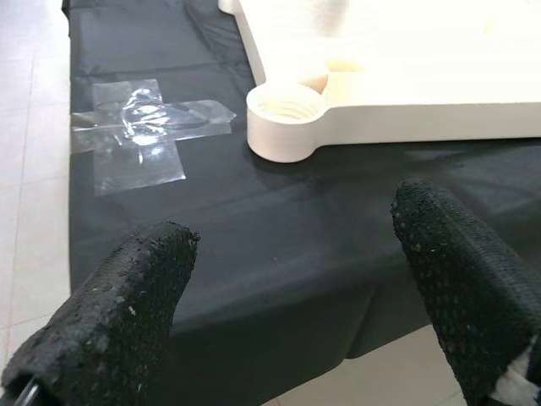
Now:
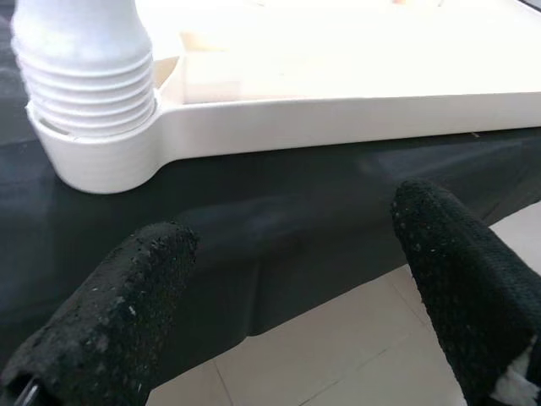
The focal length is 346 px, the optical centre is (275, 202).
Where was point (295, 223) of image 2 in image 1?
hidden
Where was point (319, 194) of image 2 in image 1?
hidden
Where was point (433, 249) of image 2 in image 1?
on the gripper
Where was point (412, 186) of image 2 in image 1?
on the gripper
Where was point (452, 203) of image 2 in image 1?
on the gripper
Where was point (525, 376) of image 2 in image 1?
on the gripper
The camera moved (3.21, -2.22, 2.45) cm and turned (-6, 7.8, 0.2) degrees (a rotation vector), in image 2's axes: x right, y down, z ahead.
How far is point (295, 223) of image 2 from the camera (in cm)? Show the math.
In image 1: hidden, so can't triangulate
Depth ≈ 18.1 cm
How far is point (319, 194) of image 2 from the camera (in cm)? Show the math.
In image 1: hidden, so can't triangulate
Depth ≈ 19.4 cm
